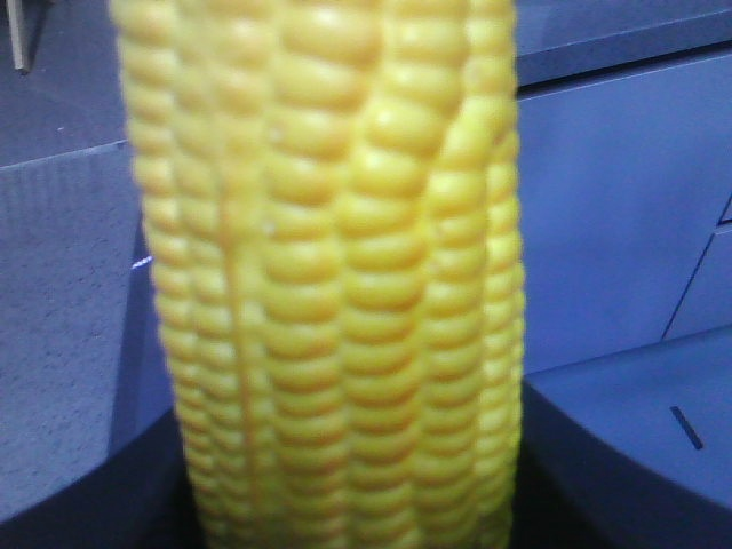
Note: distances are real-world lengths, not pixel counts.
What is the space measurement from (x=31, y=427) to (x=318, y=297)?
0.406 meters

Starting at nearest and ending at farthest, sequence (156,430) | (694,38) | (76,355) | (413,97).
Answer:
(413,97) < (156,430) < (76,355) < (694,38)

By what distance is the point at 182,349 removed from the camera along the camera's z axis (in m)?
0.076

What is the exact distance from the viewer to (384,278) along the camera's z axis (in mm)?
67

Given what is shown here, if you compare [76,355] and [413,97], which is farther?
[76,355]

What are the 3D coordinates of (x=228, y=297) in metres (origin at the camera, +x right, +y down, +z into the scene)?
(-0.015, 0.006, 0.069)

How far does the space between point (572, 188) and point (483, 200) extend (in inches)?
31.43

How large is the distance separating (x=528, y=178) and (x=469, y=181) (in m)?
0.753

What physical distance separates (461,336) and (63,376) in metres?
0.446

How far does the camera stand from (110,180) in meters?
0.622

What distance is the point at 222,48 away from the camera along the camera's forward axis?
6.0cm

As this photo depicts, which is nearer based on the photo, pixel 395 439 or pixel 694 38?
pixel 395 439

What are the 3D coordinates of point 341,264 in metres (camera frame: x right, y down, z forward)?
(-0.001, 0.002, 0.065)

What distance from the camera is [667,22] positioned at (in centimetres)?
66.9

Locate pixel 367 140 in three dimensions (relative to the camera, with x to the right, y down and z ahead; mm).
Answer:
(2, -12, 62)

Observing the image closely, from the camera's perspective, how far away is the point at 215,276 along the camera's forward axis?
69mm

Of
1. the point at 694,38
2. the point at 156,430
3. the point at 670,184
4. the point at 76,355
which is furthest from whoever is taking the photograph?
the point at 670,184

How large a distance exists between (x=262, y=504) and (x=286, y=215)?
0.041 meters

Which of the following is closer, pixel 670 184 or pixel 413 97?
pixel 413 97

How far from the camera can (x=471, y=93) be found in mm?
66

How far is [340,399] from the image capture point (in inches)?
2.76

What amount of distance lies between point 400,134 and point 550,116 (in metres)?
0.714

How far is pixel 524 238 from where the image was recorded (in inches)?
33.41
